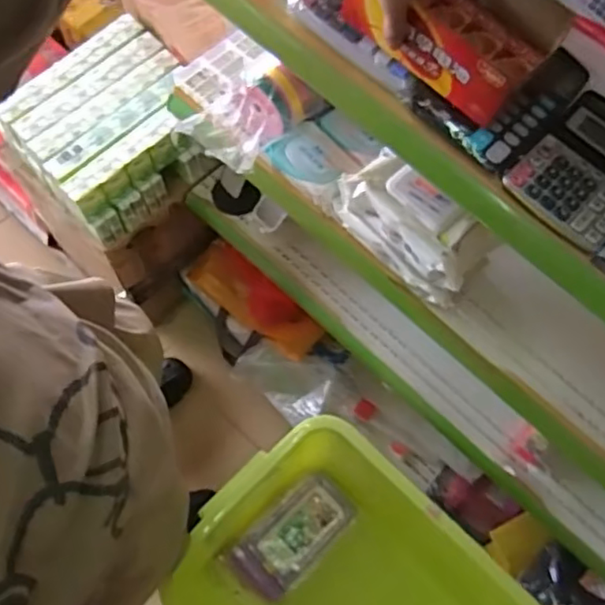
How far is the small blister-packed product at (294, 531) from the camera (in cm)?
113.5
